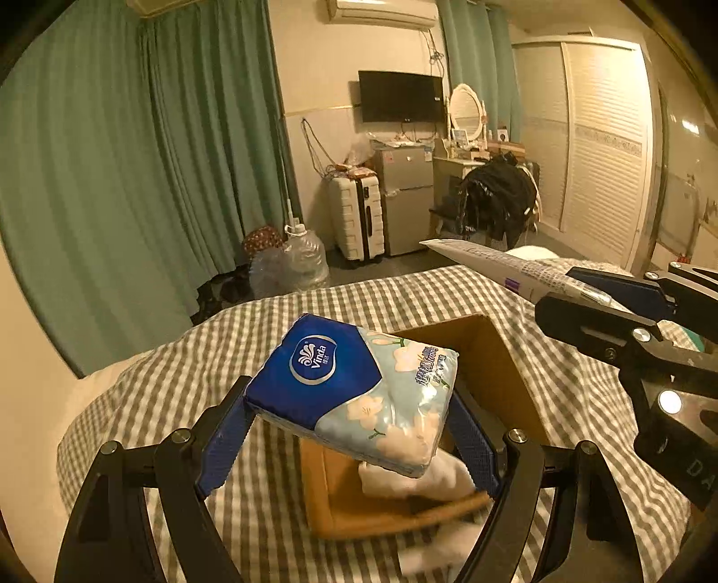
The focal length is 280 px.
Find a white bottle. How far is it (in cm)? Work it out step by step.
Position in the image: (308, 268)
Edge pixels: (283, 248), (321, 241)
Apparent span = √((321 − 283)² + (248 − 241)²) = 39 px
Real span ≈ 22.6 cm
Distance from the camera = focal length × real span / apparent span = 280 × 22.6 / 39 = 162.3 cm
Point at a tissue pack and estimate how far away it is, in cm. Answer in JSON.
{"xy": [367, 393], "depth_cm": 8.7}
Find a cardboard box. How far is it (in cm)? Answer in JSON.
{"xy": [340, 511], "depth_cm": 23.3}
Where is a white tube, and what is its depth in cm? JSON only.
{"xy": [532, 280], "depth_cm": 8.3}
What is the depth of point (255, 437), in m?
0.28
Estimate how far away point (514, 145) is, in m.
1.68
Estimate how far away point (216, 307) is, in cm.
166.0
